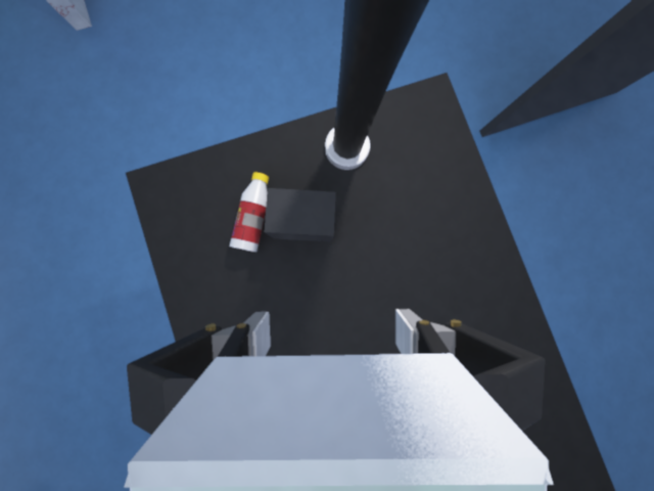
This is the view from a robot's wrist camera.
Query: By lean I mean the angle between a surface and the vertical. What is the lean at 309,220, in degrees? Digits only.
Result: 90
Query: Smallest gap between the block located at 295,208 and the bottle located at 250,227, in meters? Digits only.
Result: 0.012
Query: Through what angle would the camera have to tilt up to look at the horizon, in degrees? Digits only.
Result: 85
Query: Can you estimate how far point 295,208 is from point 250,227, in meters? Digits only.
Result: 0.103
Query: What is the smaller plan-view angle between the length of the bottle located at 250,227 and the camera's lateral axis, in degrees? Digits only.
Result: 78
